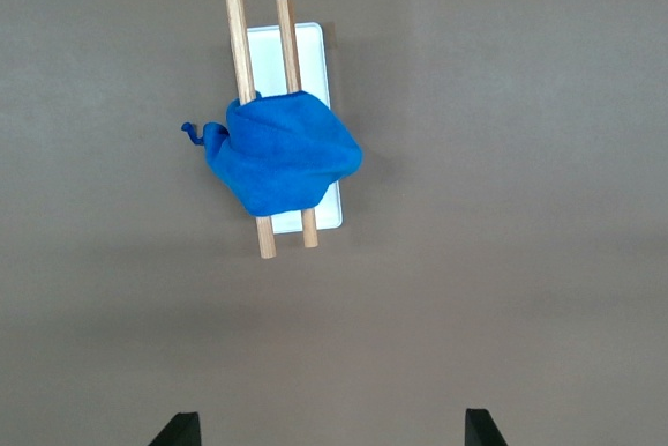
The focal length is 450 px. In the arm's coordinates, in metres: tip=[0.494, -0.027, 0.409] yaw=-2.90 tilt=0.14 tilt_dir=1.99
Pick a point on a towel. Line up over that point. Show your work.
Towel: at (280, 153)
Going straight down, the gripper lands at: (346, 226)
Offset right in the picture ≈ -0.056 m
Offset up in the picture ≈ 0.093 m
Picture right, in the arm's axes = (cos(yaw), sin(yaw)) = (cos(-2.90), sin(-2.90)) = (-0.971, -0.239)
Picture up, in the arm's axes = (-sin(yaw), cos(yaw)) = (0.239, -0.971)
Move = offset right · picture right + offset up · picture up = -0.056 · (-0.971, -0.239) + 0.093 · (0.239, -0.971) = (0.077, -0.077) m
Goal = tip + move = (0.494, -0.027) + (0.077, -0.077) = (0.571, -0.104) m
Distance to move = √(0.077² + (-0.077)²) = 0.109 m
Lined up to begin with (within 0.02 m)? 0.109 ≥ 0.02, so no
